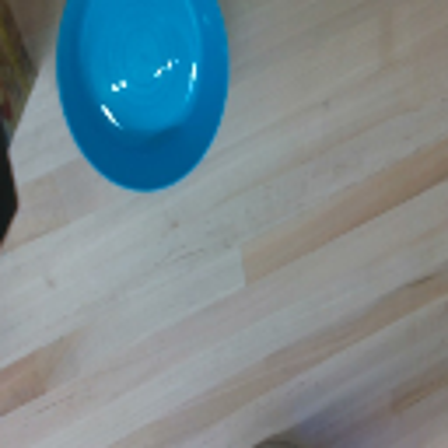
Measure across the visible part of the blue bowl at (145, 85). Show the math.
True span ~ 13.0 cm
Opposite edges: (61, 96), (225, 96)
Span in pixels = 225 - 61 = 164 px
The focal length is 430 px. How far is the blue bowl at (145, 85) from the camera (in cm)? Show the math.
Distance from the camera = focal length * true span / span in pixels = 430 * 13.0 / 164 = 34.1 cm
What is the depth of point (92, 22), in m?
0.349
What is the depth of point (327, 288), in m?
0.462
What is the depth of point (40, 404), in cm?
43.0
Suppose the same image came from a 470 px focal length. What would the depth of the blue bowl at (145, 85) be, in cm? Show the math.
Distance from the camera = focal length * true span / span in pixels = 470 * 13.0 / 164 = 37.3 cm
